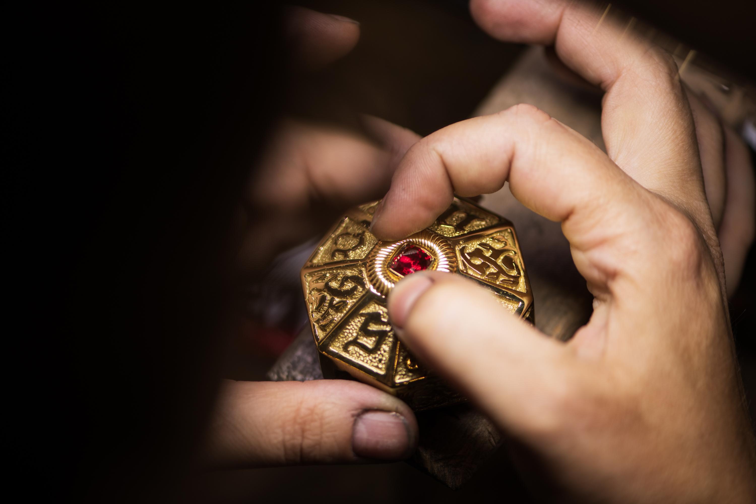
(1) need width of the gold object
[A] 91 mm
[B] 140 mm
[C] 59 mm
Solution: C
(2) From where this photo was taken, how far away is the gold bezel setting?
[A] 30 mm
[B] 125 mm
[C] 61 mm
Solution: B
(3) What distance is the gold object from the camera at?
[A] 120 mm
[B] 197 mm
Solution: A
